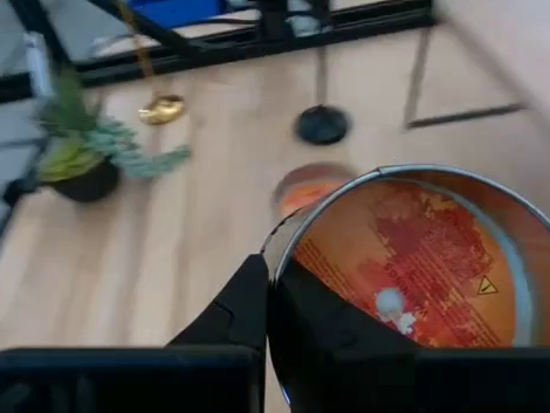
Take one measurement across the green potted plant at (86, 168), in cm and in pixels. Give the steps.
Real size ≈ 11.0 cm
Endpoints: (68, 197), (118, 122)
Apparent size = √((118 - 68)² + (197 - 122)²) = 90 px
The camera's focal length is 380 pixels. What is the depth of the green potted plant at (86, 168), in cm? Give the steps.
Distance from the camera = focal length · real size / apparent size = 380 · 11.0 / 90 = 46.4 cm
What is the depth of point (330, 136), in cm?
46.1
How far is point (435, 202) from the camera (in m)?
0.117
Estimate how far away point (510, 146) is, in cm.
41.0
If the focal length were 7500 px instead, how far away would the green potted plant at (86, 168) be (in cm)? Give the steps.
Distance from the camera = focal length · real size / apparent size = 7500 · 11.0 / 90 = 916.7 cm
